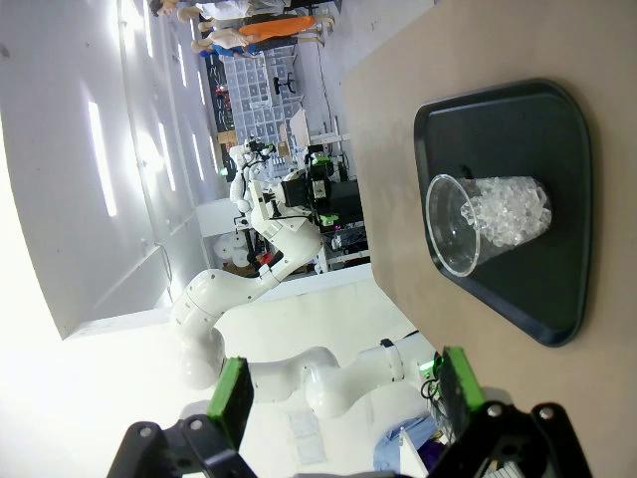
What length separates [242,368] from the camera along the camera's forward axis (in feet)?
0.42

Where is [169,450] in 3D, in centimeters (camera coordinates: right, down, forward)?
(-4.6, 6.2, 9.2)

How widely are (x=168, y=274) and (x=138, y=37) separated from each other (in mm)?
3404

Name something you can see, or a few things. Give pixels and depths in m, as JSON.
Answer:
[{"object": "cup", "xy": [488, 222], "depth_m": 0.272}]

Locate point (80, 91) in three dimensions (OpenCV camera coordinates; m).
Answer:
(-2.217, -1.477, 2.551)

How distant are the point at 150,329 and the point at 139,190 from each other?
2414mm

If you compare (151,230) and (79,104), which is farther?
(151,230)

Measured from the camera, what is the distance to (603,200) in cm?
22.5

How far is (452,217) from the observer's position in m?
0.34

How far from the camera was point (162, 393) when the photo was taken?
204.1cm

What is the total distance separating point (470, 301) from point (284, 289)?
1.62 metres

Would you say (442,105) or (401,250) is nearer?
(442,105)

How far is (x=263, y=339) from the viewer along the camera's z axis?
1.96 m

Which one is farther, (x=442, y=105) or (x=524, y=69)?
(x=442, y=105)

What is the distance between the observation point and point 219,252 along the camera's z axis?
5805mm

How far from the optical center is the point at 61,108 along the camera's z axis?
2252 mm

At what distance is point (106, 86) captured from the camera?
10.075 feet

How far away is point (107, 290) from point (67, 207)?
0.83m
